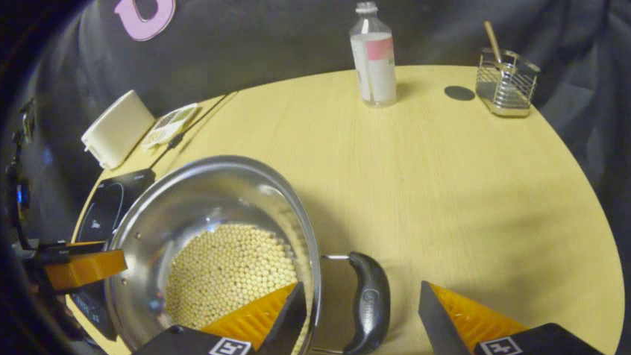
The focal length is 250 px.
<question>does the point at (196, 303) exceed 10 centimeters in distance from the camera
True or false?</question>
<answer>True.</answer>
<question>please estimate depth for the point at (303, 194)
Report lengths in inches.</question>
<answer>11.1</answer>
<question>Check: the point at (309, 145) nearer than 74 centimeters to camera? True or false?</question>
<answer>True.</answer>
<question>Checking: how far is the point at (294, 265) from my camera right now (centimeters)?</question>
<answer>22.2</answer>
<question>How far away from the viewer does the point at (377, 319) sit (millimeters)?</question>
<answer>114</answer>
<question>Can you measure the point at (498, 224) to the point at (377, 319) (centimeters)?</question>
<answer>16.8</answer>
